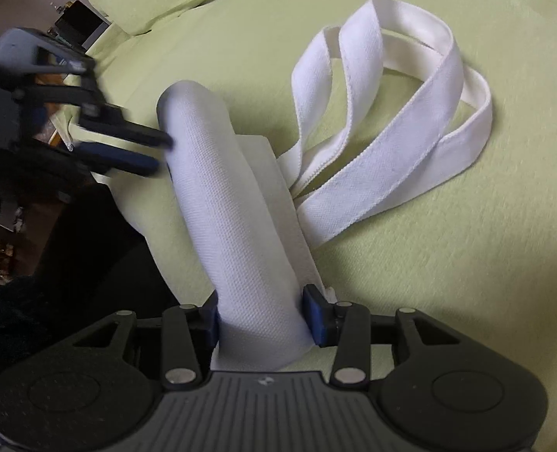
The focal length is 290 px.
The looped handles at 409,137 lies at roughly 0.150 m from the camera.
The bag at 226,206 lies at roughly 0.139 m from the camera.
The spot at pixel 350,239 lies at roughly 0.188 m from the camera.
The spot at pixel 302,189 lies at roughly 0.201 m from the camera.
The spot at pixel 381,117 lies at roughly 0.210 m from the camera.
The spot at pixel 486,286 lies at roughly 0.138 m from the camera.
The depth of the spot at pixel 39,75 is 0.125 m.
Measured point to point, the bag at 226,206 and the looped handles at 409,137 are 0.108 m apart.
